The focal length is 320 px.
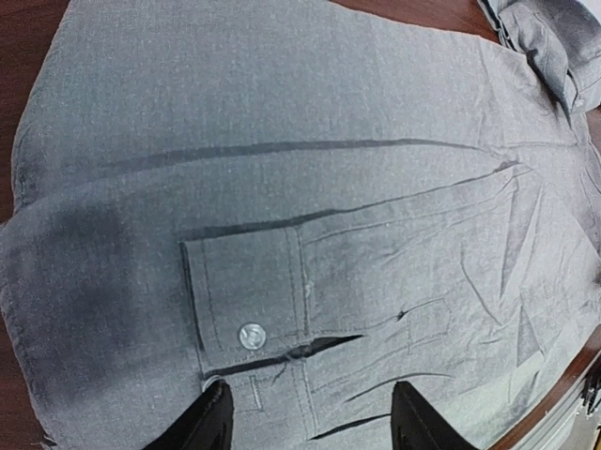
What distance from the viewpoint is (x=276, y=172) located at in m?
0.141

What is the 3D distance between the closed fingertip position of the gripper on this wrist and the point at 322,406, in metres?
0.066

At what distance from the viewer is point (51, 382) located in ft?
0.319

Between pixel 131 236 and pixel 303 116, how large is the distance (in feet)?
0.316

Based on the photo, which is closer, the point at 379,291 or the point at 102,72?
the point at 102,72

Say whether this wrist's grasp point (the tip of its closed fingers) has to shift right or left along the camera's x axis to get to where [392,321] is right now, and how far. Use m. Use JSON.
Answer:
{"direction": "right", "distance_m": 0.045}

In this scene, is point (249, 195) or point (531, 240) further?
point (531, 240)

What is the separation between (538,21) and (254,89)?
0.285 meters

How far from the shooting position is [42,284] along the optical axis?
9.8 centimetres

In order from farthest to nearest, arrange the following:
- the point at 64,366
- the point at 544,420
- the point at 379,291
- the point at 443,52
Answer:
the point at 544,420 > the point at 443,52 > the point at 379,291 > the point at 64,366

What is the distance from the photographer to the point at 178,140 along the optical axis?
0.124m

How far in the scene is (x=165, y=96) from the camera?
122 mm

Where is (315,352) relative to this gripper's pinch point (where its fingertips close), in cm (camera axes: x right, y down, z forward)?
(0.2, 0.4, 5.4)

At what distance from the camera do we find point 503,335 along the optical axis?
0.682 ft

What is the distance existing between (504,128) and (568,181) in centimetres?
14.2

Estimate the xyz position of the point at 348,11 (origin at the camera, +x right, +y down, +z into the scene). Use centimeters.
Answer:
(2.4, -13.7, 16.0)

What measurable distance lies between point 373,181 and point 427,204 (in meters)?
0.040

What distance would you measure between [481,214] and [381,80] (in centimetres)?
11.1

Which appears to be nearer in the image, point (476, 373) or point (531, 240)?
point (476, 373)

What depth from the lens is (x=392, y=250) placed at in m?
0.165

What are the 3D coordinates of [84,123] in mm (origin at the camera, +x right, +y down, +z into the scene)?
(-97, -48, 107)

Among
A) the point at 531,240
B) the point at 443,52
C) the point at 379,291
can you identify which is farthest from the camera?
the point at 531,240

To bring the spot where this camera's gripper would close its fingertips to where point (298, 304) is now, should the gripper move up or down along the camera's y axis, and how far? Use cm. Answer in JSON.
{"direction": "up", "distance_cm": 2.1}

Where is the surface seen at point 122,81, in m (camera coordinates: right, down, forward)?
(-0.083, -0.069, 0.113)

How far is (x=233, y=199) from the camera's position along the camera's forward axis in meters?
0.133

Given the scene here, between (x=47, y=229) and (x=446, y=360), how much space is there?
230 millimetres

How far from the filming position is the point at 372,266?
0.159 m
